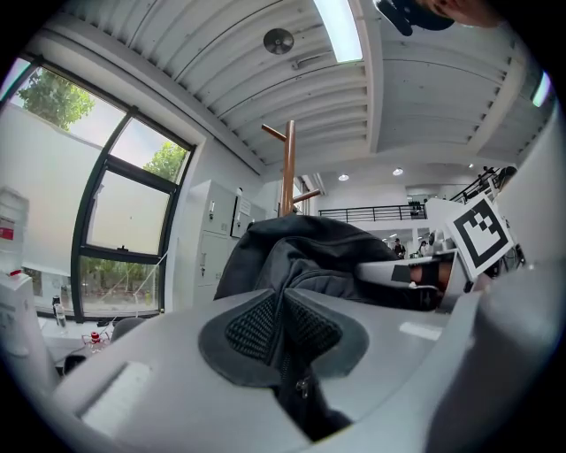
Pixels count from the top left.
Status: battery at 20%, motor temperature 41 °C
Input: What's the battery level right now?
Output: It's at 20%.
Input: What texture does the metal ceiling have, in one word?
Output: Ribbed
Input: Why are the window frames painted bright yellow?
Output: The window frames aren't yellow; they are dark.
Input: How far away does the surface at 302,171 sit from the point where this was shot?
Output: Roughly 2.19 m
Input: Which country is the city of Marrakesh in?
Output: Marrakesh is in Morocco.
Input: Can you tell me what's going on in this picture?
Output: A fisheye view shows black fabric in front of a gripper in a bright indoor room, with big windows, pale lockers and a wooden stand behind it.
